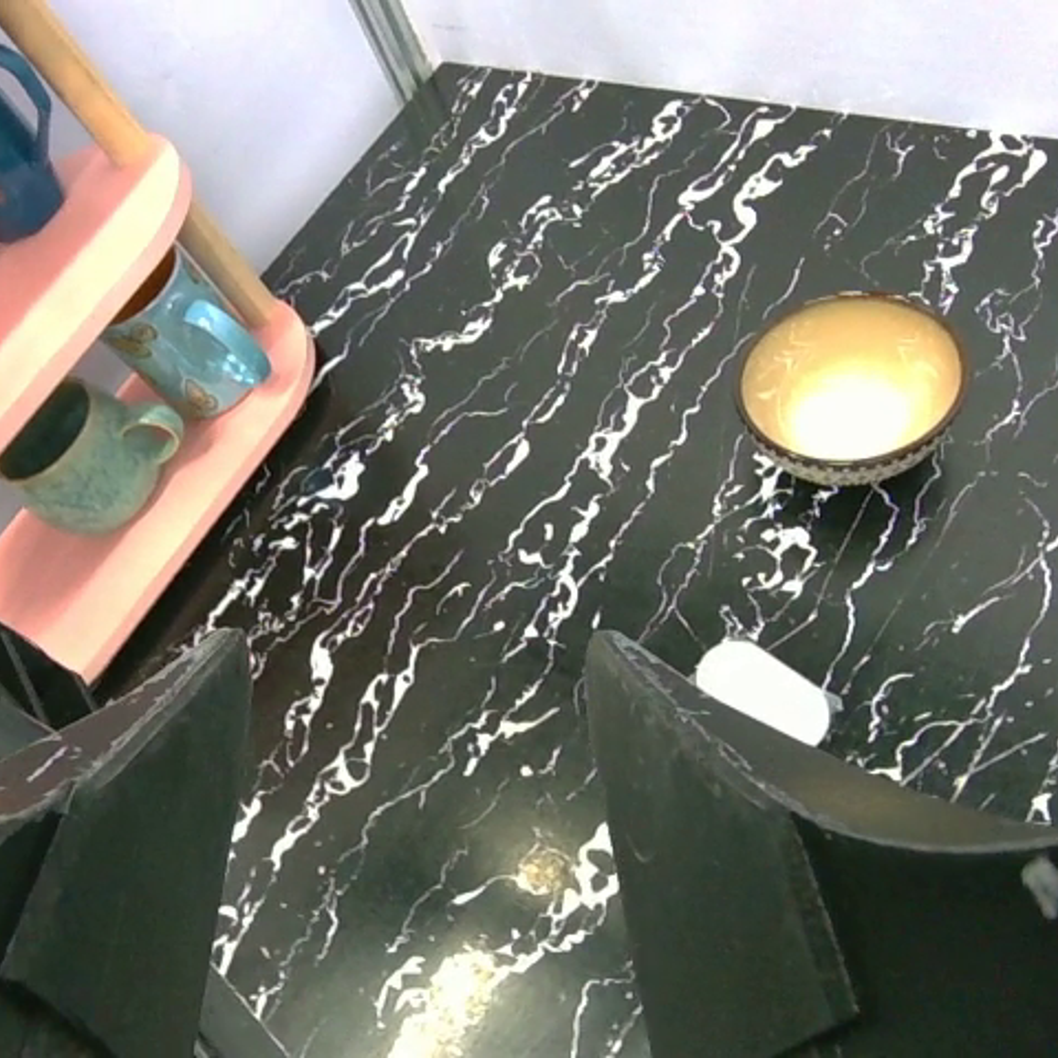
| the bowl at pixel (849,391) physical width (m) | 0.11 |
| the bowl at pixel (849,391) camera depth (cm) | 48 |
